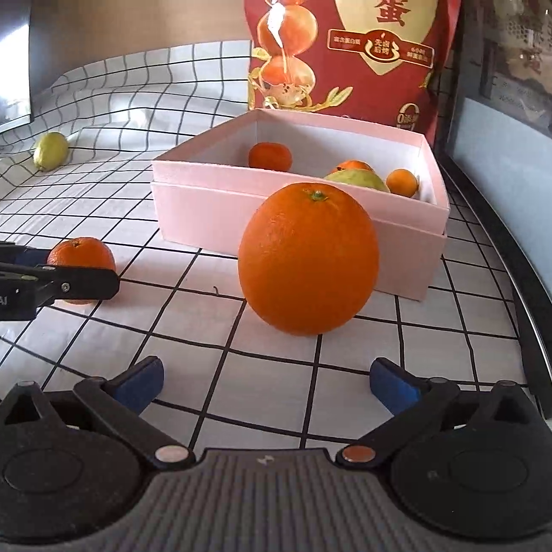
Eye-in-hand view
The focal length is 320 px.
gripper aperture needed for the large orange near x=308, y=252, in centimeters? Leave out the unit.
6.2
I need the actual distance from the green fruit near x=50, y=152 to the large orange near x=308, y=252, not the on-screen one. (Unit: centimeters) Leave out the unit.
48.5
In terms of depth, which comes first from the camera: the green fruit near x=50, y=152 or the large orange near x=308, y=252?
large orange
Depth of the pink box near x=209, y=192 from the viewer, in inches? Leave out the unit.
7.7
